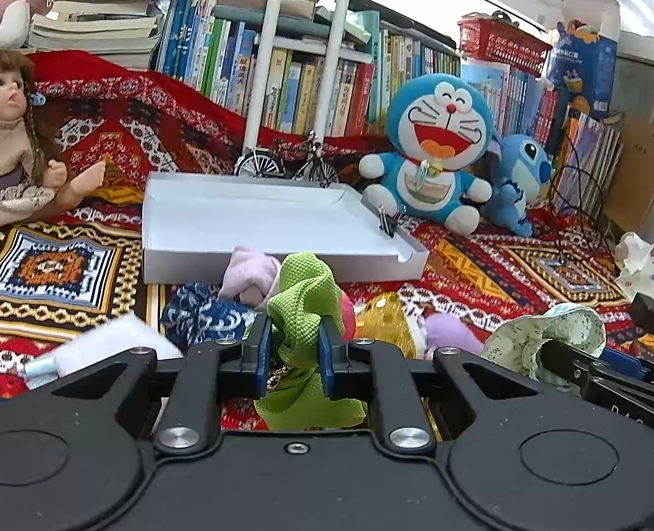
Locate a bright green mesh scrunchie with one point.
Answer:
(305, 287)

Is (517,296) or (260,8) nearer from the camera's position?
(517,296)

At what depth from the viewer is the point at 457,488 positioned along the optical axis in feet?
0.164

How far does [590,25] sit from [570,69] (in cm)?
12.8

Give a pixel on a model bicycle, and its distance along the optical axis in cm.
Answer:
(280, 166), 56.8 cm

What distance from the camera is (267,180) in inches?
21.16

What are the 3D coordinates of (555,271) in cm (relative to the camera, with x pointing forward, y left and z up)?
(56.5, -37.3, -1.7)

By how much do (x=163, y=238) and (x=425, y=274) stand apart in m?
0.293

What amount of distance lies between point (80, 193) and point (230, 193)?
0.720 ft

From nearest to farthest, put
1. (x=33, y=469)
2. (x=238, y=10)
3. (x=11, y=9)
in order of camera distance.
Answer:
1. (x=33, y=469)
2. (x=11, y=9)
3. (x=238, y=10)

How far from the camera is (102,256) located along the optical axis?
331 mm

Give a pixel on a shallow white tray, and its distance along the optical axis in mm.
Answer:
[264,217], 485 mm

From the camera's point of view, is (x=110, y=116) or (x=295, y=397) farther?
(x=110, y=116)

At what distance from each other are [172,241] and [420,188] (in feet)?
1.230

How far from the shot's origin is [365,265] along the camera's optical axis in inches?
15.40

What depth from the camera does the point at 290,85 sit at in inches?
23.36

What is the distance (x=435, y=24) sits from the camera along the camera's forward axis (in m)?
0.750

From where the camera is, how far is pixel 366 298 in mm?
378

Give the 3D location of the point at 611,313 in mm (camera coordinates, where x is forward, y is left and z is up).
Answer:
(471, -425, -82)

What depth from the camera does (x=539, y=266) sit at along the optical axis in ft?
1.853
